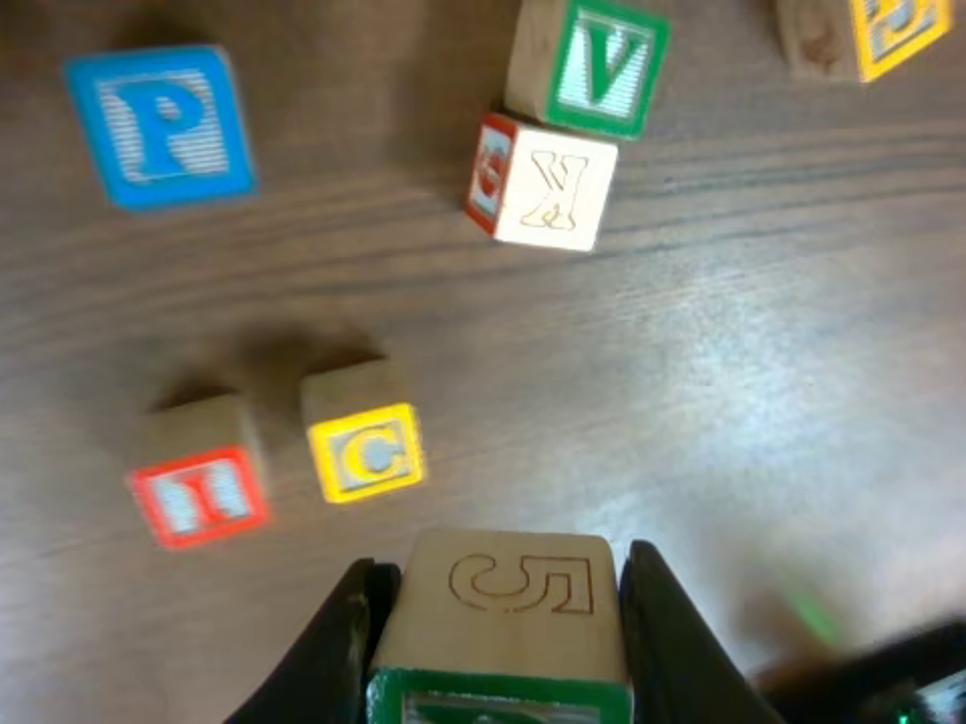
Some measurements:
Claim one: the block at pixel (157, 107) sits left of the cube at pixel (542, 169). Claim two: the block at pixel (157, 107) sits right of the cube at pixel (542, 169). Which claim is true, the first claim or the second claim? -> The first claim
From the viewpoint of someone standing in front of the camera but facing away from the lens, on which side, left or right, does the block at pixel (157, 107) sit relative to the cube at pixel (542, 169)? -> Left
